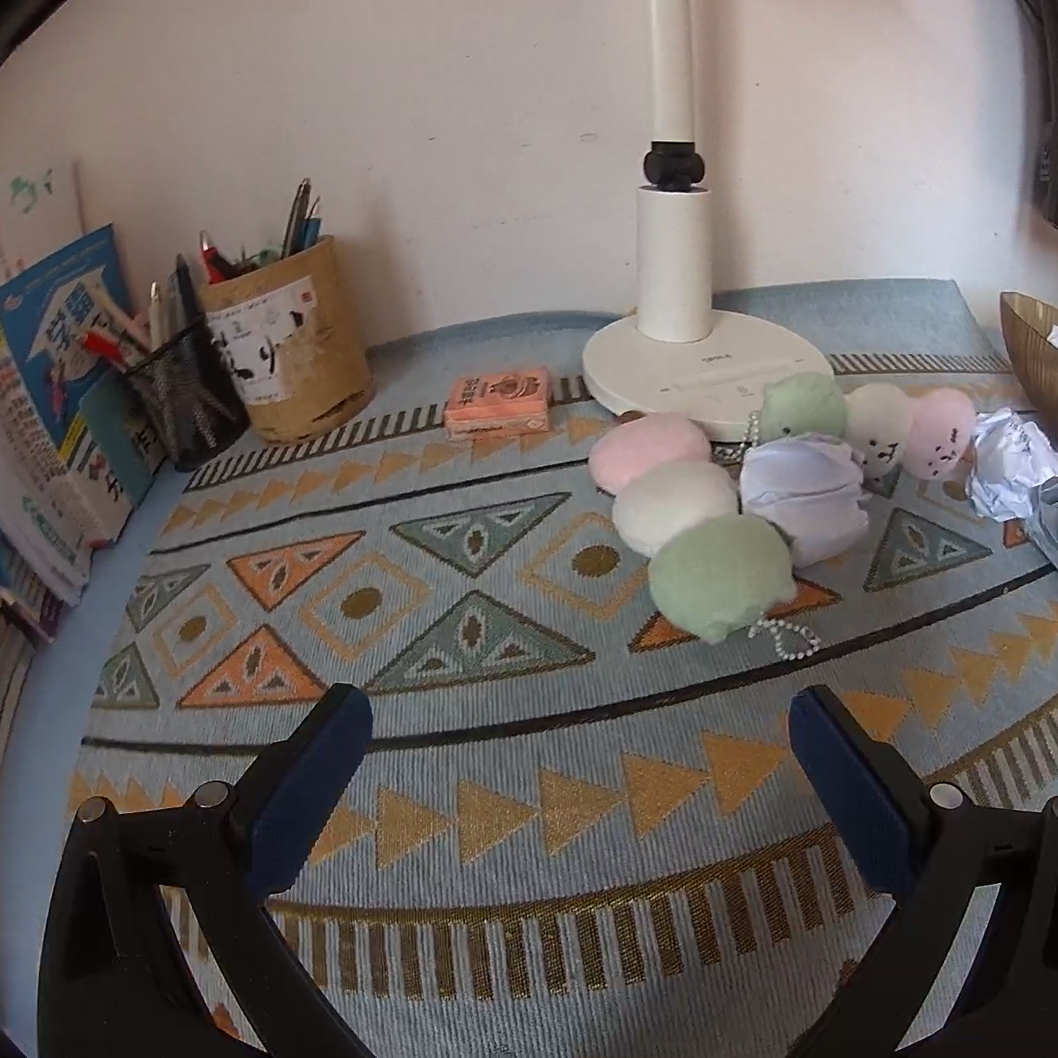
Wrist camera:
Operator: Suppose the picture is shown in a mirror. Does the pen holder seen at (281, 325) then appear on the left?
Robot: no
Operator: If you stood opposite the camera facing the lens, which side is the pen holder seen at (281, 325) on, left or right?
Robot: right
